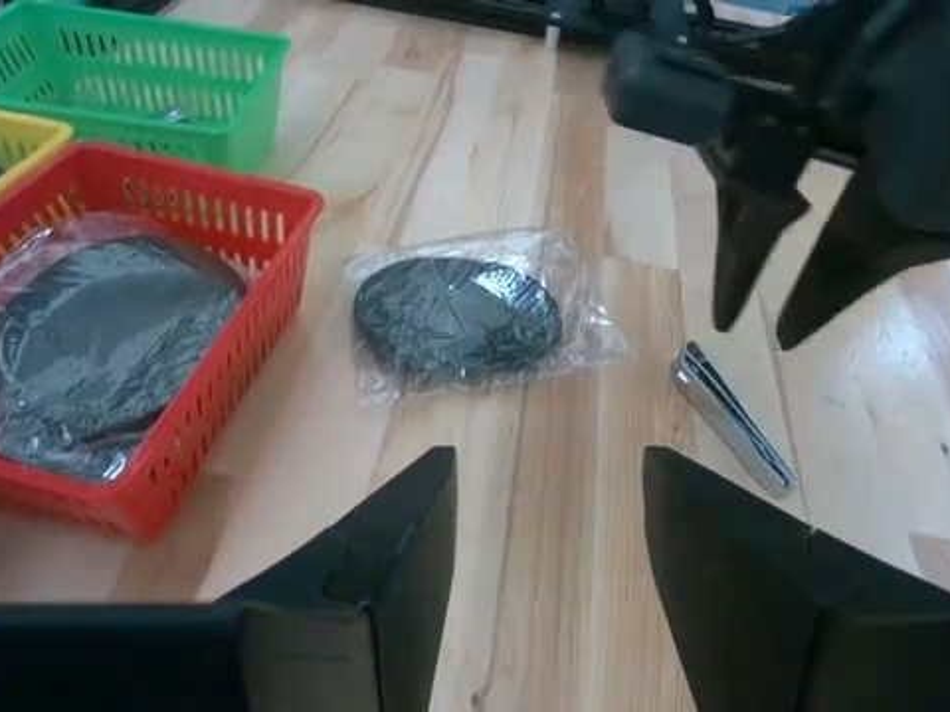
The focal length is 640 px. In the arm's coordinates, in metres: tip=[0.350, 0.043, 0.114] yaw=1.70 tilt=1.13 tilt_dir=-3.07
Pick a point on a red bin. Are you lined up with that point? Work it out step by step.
Red bin: pixel (84, 337)
Spot straight below the gripper: (492, 706)
Gap right in the picture: about -0.156 m
Gap up in the picture: about 0.107 m
Picture right, in the arm's axes = (cos(yaw), sin(yaw)) = (cos(1.70), sin(1.70)) = (-0.129, 0.992)
Picture up, in the arm's axes = (-sin(yaw), cos(yaw)) = (-0.992, -0.129)
Move = gap right * picture right + gap up * picture up = -0.156 * (-0.129, 0.992) + 0.107 * (-0.992, -0.129) = (-0.086, -0.169) m
Goal = tip + move = (0.350, 0.043) + (-0.086, -0.169) = (0.264, -0.126) m
Distance to move = sqrt((-0.086)^2 + (-0.169)^2) = 0.190 m
Lined up (within 0.02 m)? 0.190 >= 0.02, so no
